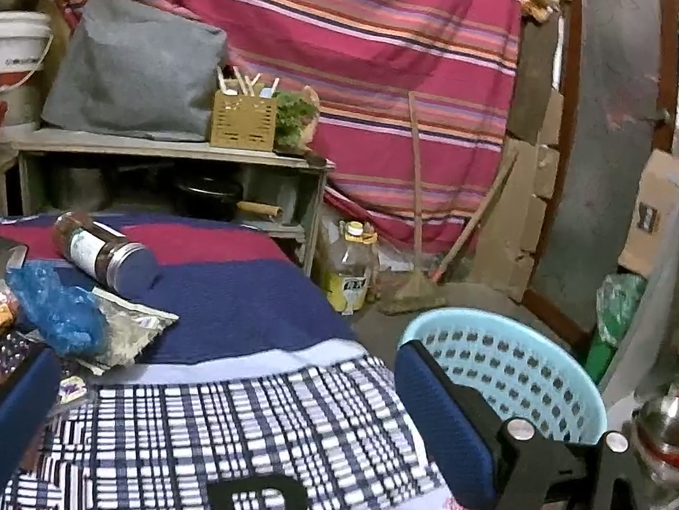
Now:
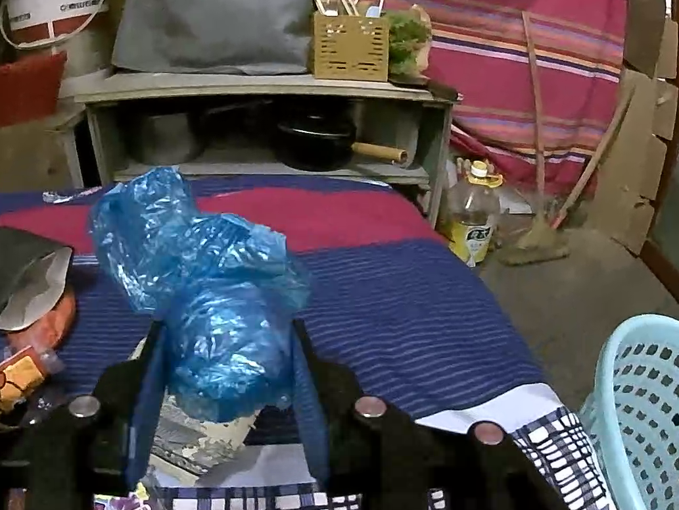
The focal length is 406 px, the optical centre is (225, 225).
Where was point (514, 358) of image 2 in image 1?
[333, 325]
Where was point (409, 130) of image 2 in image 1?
[288, 192]
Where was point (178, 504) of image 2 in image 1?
[103, 392]
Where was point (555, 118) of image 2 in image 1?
[435, 184]
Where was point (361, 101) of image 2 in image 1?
[250, 167]
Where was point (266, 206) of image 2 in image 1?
[159, 234]
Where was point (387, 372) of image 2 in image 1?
[238, 329]
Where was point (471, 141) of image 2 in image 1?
[353, 206]
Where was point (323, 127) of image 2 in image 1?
[214, 188]
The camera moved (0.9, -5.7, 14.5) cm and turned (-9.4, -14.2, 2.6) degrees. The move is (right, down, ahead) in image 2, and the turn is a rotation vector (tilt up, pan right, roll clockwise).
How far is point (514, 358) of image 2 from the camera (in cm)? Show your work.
In image 1: (333, 325)
Lens distortion: too large to triangulate
Depth by eye: about 21.1 cm
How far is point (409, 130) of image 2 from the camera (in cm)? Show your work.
In image 1: (288, 192)
Lens distortion: too large to triangulate
Depth by eye: about 77.6 cm
